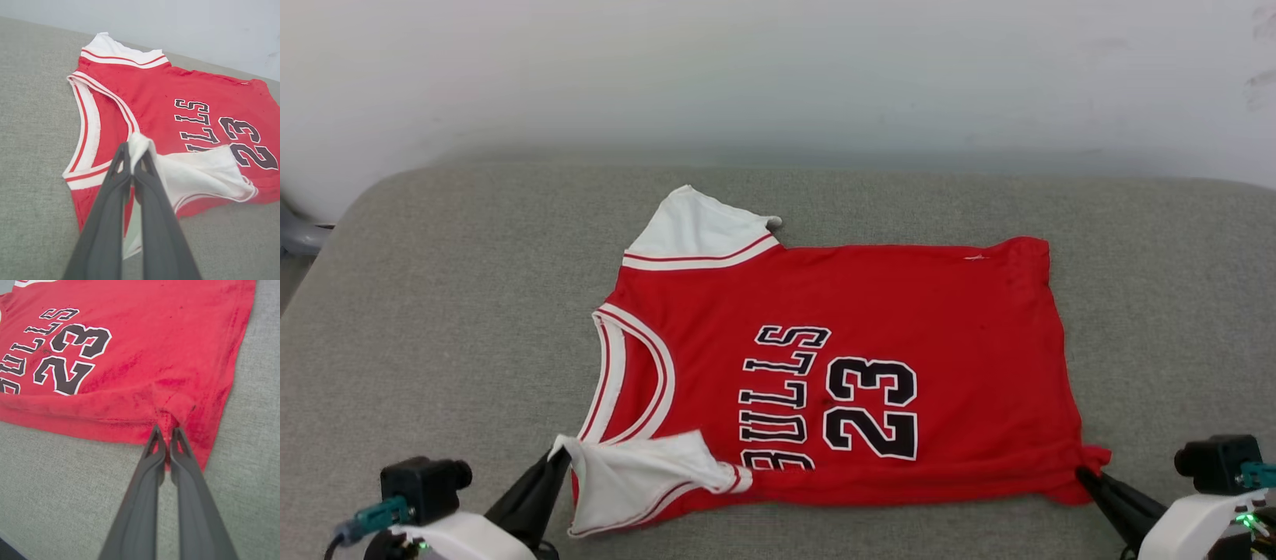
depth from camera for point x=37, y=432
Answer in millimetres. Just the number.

216

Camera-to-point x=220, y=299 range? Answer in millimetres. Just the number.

195

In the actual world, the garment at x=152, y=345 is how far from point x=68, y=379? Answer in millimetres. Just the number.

99

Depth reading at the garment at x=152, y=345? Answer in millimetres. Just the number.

200

